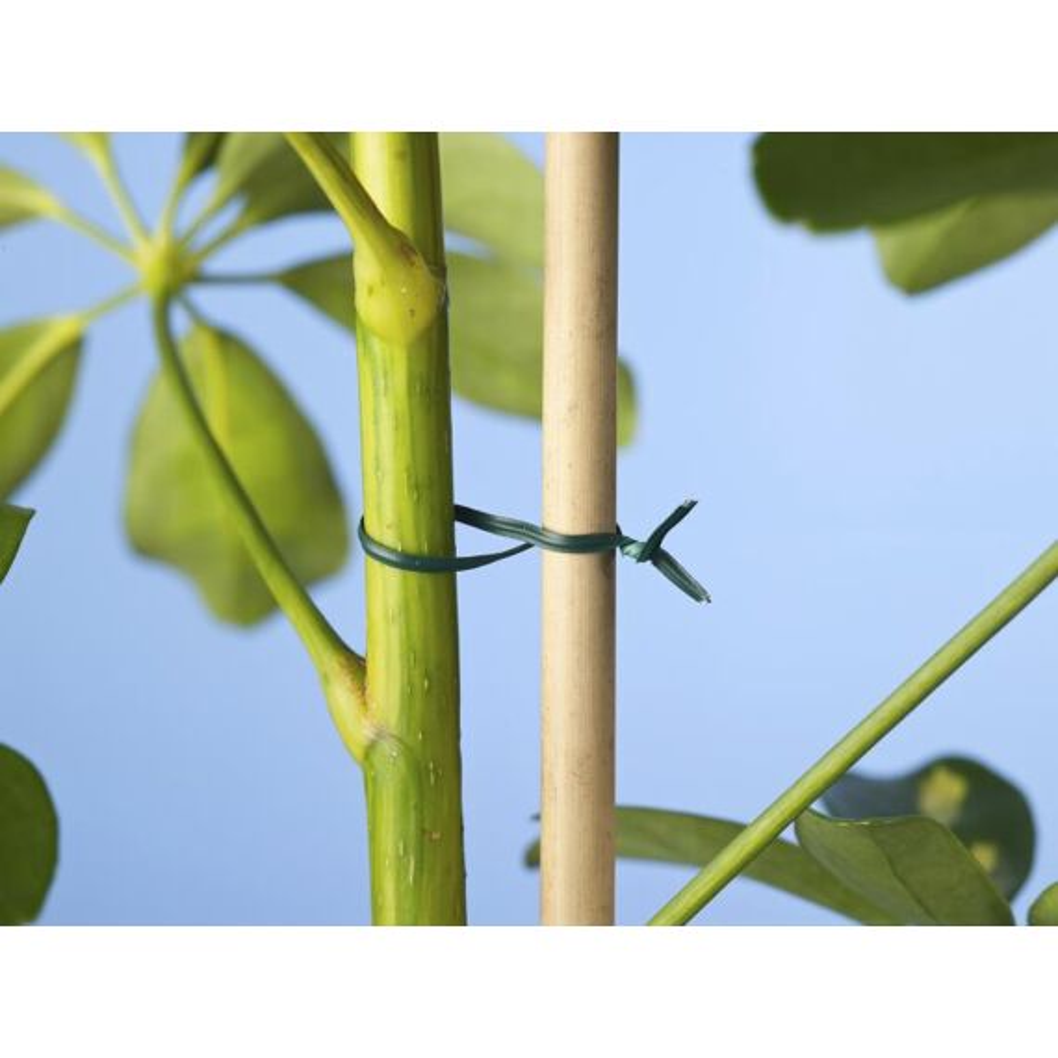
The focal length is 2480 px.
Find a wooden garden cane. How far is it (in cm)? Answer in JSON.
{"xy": [580, 511], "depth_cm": 33.8}
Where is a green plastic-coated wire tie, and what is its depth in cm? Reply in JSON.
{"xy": [542, 541], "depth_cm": 34.1}
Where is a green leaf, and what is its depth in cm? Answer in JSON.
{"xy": [715, 838], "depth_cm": 37.5}
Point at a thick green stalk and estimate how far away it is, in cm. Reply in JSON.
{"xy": [403, 594], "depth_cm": 32.8}
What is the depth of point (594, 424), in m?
0.335
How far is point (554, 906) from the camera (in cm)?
35.6
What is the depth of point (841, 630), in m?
0.437
